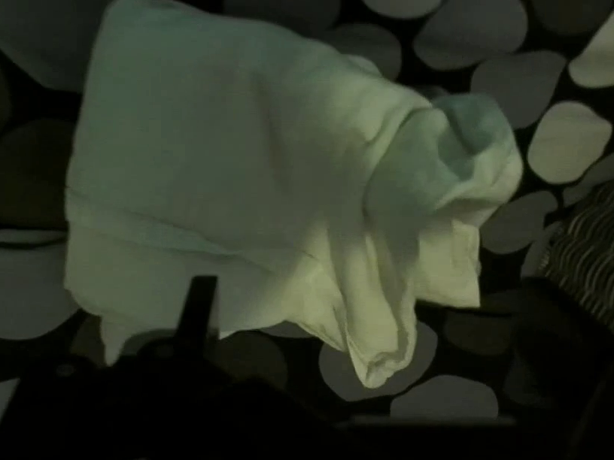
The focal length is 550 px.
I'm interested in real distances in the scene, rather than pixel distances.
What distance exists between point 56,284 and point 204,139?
133 mm

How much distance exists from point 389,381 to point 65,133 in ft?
0.87

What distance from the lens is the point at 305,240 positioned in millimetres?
250

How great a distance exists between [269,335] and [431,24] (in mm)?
205

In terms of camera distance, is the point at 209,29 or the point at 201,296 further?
the point at 209,29

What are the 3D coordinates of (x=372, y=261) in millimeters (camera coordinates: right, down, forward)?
(28, 14, 247)

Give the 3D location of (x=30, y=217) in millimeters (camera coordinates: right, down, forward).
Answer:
(-149, -7, 286)

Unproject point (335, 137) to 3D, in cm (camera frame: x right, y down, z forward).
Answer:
(1.1, -3.7, 22.6)

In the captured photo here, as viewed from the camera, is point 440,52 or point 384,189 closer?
point 384,189

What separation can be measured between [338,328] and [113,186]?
126 millimetres

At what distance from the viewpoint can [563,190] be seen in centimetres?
36.4

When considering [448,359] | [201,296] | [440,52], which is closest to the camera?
[201,296]

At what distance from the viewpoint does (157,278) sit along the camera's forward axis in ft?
0.81

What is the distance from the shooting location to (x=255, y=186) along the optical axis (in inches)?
9.50

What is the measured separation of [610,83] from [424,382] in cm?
22.4

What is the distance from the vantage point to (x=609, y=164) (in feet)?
1.19

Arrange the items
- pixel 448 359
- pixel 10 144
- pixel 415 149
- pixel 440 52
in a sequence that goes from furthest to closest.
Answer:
pixel 448 359, pixel 440 52, pixel 10 144, pixel 415 149

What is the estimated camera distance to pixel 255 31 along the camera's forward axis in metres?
0.23

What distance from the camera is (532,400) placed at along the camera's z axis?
0.44 m

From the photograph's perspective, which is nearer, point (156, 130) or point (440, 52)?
point (156, 130)

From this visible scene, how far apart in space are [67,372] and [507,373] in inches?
14.93

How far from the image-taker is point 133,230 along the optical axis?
244 millimetres

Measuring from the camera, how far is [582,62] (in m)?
0.32
